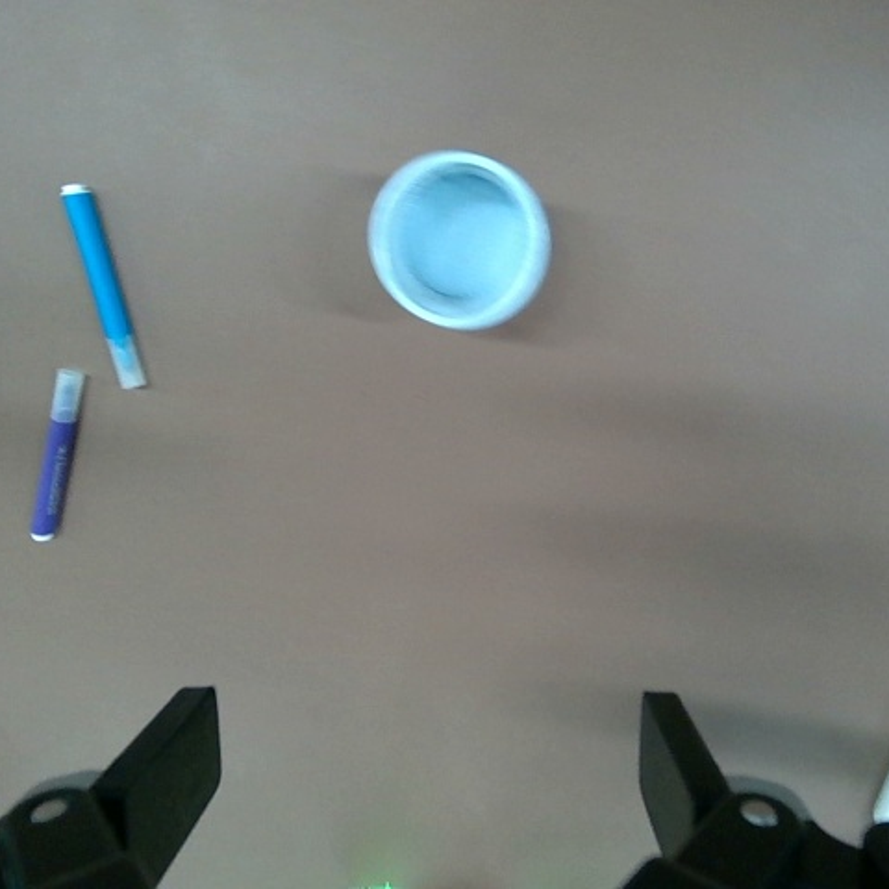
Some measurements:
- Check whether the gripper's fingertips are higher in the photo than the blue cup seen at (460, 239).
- No.
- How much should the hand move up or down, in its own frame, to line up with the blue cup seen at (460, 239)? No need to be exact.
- 16 cm up.
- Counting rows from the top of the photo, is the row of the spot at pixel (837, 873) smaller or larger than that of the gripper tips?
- Larger.
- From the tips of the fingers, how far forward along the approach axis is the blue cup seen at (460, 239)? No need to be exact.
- 32 cm.
